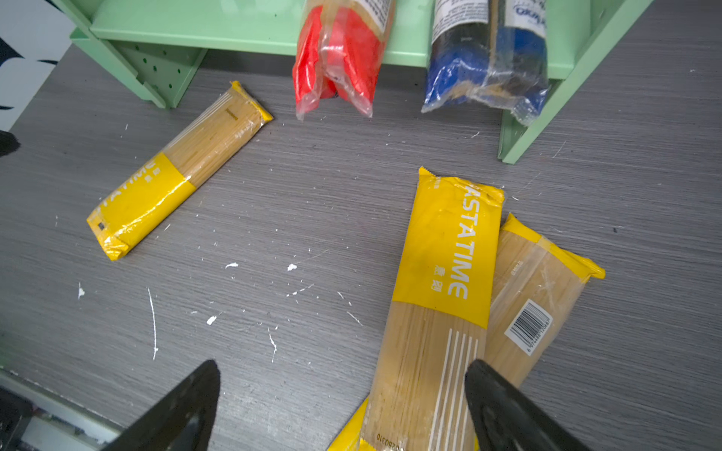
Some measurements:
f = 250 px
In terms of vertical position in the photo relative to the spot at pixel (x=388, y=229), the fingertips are further down.
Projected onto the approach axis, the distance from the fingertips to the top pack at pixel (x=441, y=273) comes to 4.9 inches.
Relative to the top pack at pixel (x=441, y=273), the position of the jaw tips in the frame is lower.
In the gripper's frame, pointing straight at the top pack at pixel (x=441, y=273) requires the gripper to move down.
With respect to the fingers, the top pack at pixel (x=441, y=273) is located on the right.
